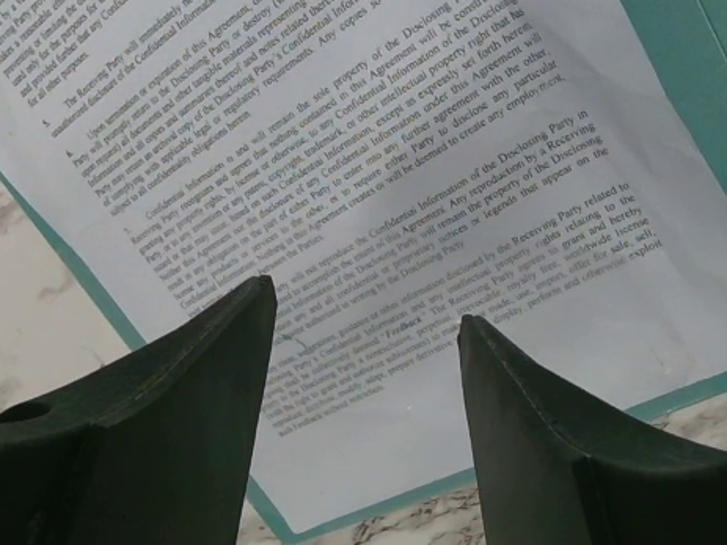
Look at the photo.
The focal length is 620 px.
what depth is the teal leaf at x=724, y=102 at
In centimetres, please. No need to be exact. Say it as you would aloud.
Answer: Seventeen centimetres.
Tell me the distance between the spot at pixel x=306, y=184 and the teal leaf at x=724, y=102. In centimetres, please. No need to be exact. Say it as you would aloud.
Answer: Thirteen centimetres.
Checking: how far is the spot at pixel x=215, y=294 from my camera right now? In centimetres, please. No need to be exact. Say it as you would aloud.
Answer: Twenty-three centimetres.
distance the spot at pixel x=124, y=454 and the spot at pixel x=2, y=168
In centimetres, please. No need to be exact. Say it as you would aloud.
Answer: Twenty centimetres.
